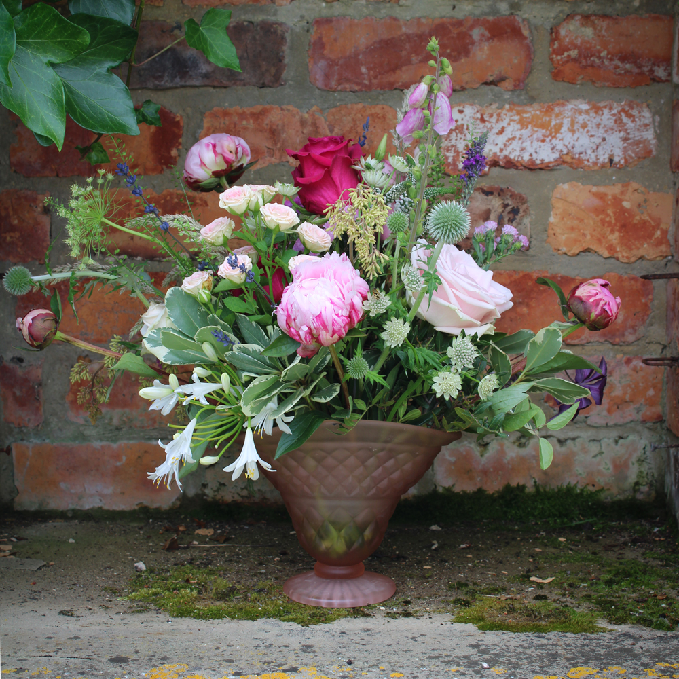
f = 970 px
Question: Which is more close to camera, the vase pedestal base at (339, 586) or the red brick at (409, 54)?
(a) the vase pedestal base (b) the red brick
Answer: a

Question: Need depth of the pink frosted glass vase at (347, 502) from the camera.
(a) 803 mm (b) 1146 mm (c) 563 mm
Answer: a

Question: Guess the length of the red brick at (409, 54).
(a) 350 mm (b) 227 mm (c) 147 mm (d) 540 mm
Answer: b

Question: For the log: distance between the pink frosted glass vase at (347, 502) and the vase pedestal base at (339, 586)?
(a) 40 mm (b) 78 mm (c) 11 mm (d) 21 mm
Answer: b

